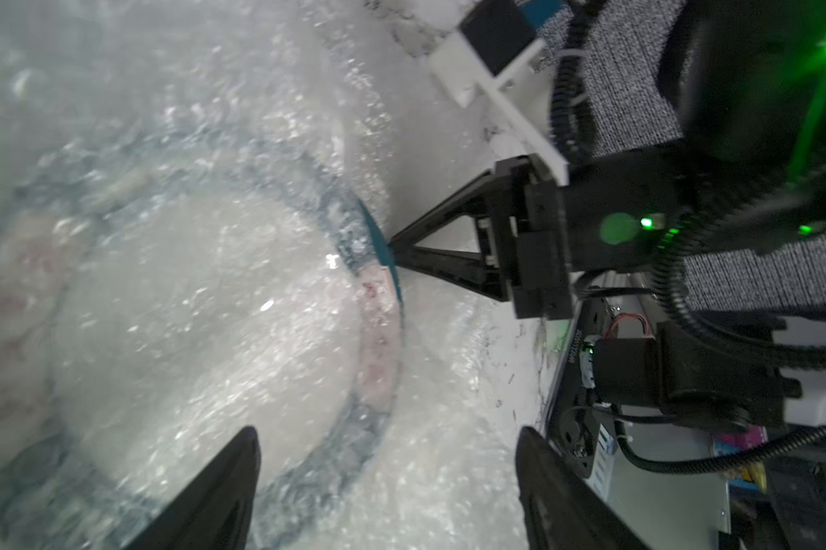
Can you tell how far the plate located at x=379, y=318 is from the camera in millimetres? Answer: 210
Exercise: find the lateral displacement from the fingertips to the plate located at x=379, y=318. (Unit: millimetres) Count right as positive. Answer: 1
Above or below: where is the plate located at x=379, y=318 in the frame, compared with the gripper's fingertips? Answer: above
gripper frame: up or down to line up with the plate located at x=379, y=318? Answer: down
